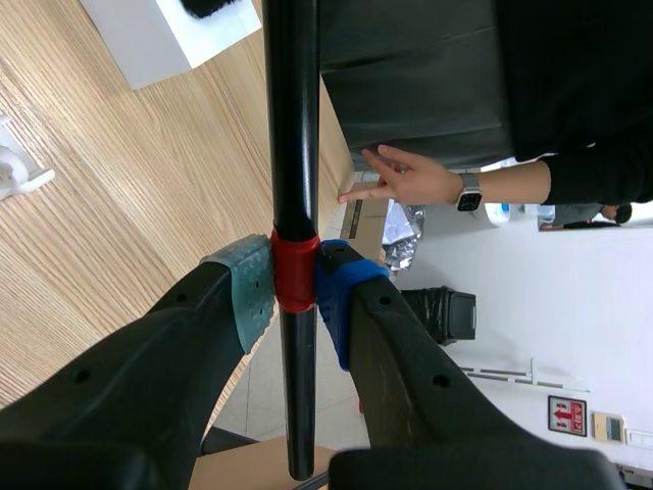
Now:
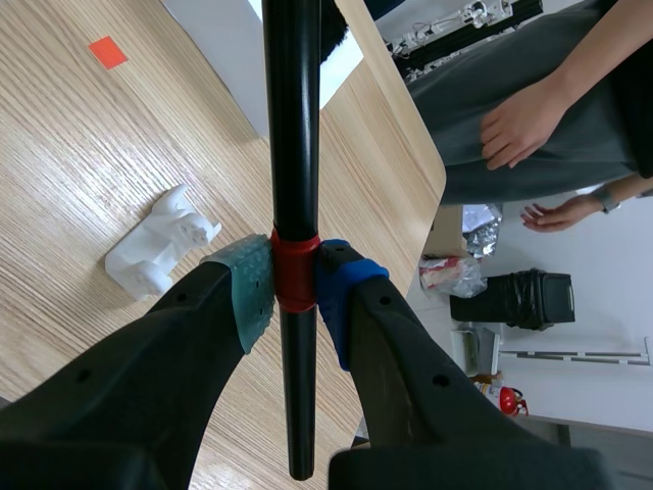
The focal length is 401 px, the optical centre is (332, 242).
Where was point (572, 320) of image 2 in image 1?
[473, 337]
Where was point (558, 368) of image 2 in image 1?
hidden
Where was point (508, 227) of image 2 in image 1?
[425, 244]
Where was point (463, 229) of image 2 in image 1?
[383, 240]
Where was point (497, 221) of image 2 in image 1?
[416, 237]
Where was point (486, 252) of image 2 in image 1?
[402, 266]
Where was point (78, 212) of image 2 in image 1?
out of view
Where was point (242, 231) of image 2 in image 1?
[91, 188]
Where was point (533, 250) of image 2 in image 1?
[445, 269]
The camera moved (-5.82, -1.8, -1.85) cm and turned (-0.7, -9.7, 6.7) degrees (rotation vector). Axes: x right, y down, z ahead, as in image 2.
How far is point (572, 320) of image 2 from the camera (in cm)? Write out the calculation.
In image 1: (473, 337)
Lens distortion: small
With the camera's turn undone = (473, 337) rotated by (0.7, 9.7, -6.7) degrees = (565, 317)
Shift in x = 565 - 572 = -7 px, too small to triangulate
Estimated depth ~ 190.1 cm
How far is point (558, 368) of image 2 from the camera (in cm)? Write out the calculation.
In image 1: hidden, so can't triangulate
Estimated depth ~ 205.0 cm
